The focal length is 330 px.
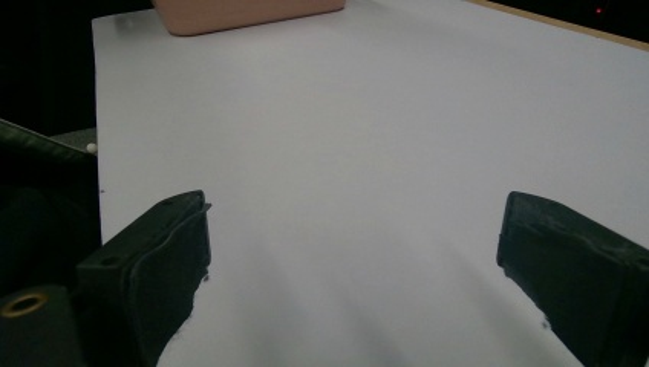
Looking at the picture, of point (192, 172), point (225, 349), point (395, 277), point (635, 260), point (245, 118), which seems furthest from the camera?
point (245, 118)

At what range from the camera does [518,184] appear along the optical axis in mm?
198

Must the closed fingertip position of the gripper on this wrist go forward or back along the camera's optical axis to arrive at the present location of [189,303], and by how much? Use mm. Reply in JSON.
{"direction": "back", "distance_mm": 35}

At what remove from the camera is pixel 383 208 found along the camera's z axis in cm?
18.5

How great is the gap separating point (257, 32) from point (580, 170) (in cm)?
34.8

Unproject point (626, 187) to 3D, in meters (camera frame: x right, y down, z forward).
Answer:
(0.178, 0.002, 0.194)

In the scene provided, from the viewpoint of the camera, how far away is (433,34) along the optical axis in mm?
387

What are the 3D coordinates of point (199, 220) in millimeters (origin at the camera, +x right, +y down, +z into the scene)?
(-31, 9, 83)

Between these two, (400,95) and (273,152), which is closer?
(273,152)

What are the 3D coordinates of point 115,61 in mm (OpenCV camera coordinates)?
(-213, -124, 337)

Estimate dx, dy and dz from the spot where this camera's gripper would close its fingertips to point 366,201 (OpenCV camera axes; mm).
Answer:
(15, 4, 77)

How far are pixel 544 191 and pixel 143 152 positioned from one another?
0.26 meters

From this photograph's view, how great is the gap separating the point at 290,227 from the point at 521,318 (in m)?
0.11

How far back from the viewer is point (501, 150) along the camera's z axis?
0.22 metres

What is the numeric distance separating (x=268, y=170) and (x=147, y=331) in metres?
0.15

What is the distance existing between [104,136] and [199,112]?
0.226 feet

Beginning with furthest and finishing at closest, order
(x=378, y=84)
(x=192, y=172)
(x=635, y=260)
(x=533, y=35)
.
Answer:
(x=533, y=35) → (x=378, y=84) → (x=192, y=172) → (x=635, y=260)

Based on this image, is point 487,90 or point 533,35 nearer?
point 487,90

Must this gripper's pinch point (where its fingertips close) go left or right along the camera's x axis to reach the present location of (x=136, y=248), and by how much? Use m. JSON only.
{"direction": "left", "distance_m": 0.044}

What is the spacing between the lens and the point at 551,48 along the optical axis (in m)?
0.35

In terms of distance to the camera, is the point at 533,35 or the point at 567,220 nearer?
the point at 567,220

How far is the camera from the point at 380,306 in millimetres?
143

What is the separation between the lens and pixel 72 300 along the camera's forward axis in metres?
0.06

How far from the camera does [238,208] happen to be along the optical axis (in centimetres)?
18.7

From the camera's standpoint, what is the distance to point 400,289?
0.487 feet

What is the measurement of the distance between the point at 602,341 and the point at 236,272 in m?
0.13

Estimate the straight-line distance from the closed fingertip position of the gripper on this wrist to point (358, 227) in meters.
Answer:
0.07
